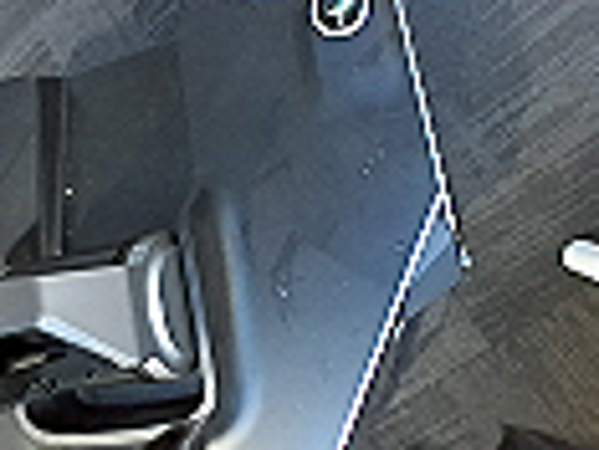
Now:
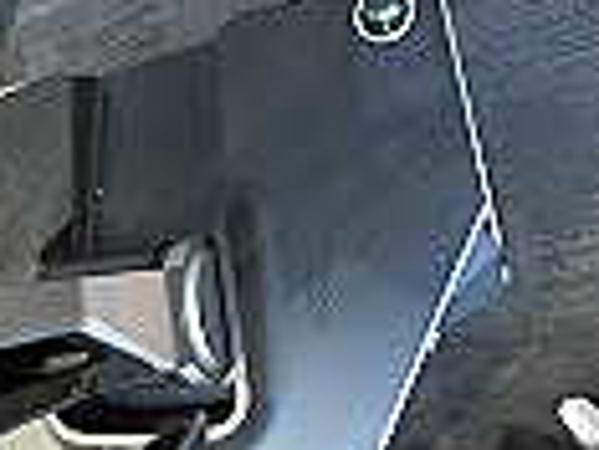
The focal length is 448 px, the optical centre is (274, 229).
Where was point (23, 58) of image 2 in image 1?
out of view
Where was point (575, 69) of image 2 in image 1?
out of view
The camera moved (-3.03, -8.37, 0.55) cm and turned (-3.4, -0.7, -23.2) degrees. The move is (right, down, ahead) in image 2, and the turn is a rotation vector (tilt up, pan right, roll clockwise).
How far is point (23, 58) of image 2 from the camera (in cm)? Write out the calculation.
Match in image 1: out of view, so can't triangulate
Depth ≈ 89.0 cm
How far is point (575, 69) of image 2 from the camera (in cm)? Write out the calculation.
Match in image 1: out of view, so can't triangulate
Depth ≈ 62.4 cm
